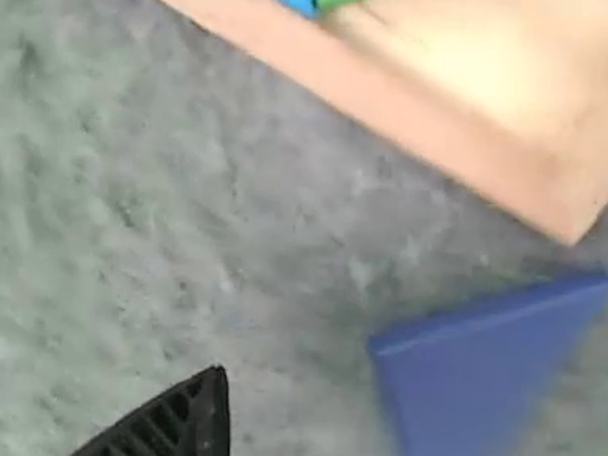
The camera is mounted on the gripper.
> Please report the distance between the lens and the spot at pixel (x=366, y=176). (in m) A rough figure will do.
0.14 m
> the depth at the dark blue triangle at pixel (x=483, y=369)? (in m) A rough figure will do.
0.14 m
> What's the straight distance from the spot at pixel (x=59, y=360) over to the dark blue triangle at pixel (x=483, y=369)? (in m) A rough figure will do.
0.09 m
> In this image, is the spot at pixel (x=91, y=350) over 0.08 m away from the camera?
yes
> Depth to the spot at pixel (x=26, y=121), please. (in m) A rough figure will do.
0.14 m
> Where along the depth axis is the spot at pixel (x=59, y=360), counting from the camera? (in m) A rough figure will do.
0.15 m
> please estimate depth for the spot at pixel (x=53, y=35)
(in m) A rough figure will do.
0.13 m
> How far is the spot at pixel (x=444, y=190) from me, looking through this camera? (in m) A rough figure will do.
0.14 m
